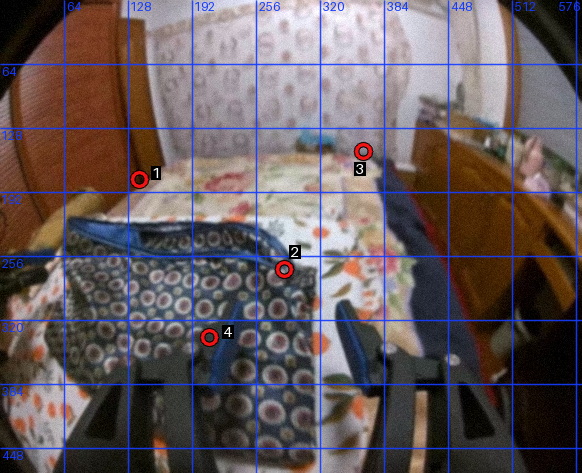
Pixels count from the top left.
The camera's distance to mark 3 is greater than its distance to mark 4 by 164.8cm.
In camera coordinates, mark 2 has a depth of 18.4cm.
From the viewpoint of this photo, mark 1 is 109.7cm away.
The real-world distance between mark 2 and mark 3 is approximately 187.5cm.
